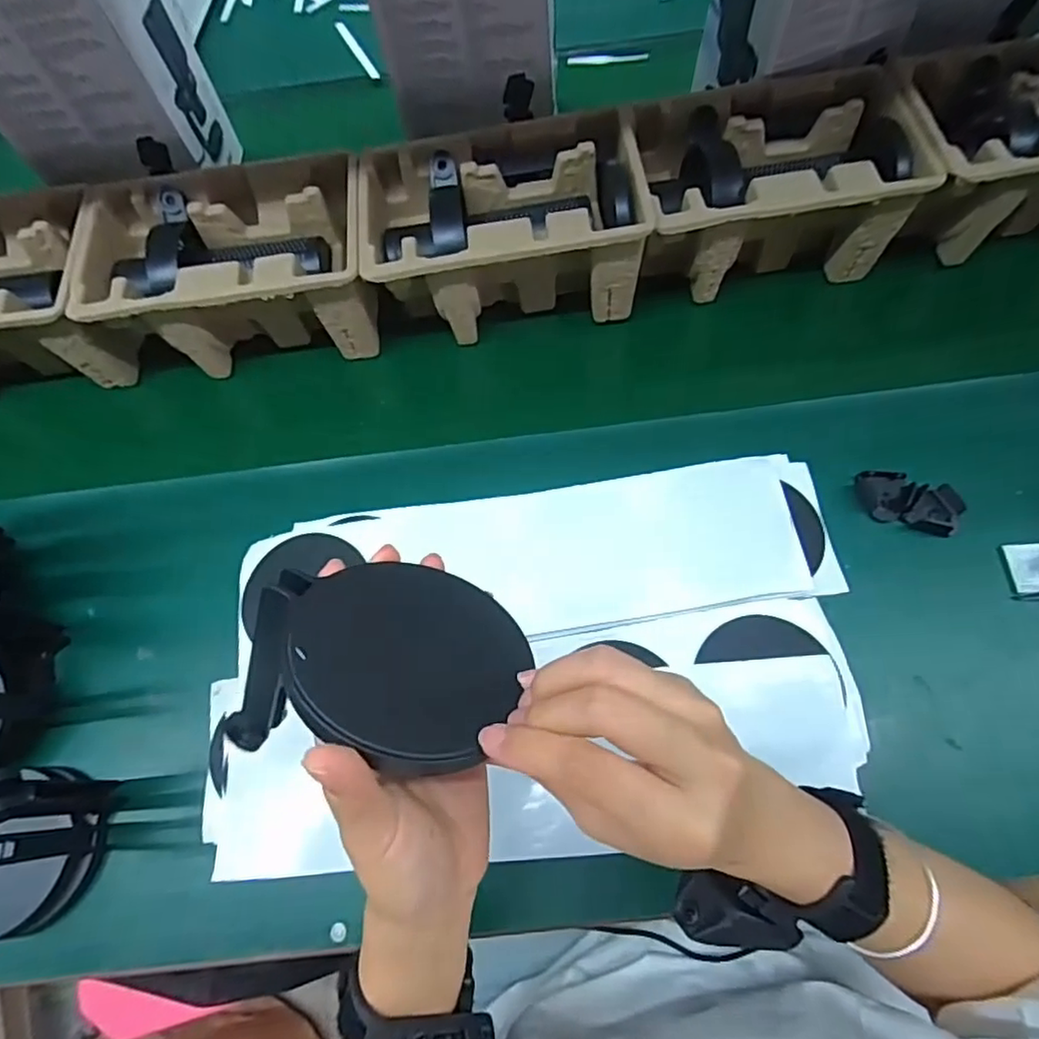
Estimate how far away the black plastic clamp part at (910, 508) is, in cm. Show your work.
Edge pixels: (853, 484), (965, 511)
Physical size: about 8.5 cm
Size in the image = sqrt((965 - 853)^2 + (511 - 484)^2) = 115 px
Focal length: about 610 px
Depth = focal length * physical size / size in the image = 610 * 8.5 / 115 = 45.1 cm
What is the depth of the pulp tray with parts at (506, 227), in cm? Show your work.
Edge pixels: (359, 223), (654, 223)
Physical size: about 25.4 cm
Size in the image = 654 - 359 = 295 px
Depth = focal length * physical size / size in the image = 610 * 25.4 / 295 = 52.5 cm
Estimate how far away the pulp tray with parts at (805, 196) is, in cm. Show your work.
Edge pixels: (651, 204), (942, 164)
Physical size: about 25.3 cm
Size in the image = sqrt((942 - 651)^2 + (204 - 164)^2) = 294 px
Depth = focal length * physical size / size in the image = 610 * 25.3 / 294 = 52.5 cm
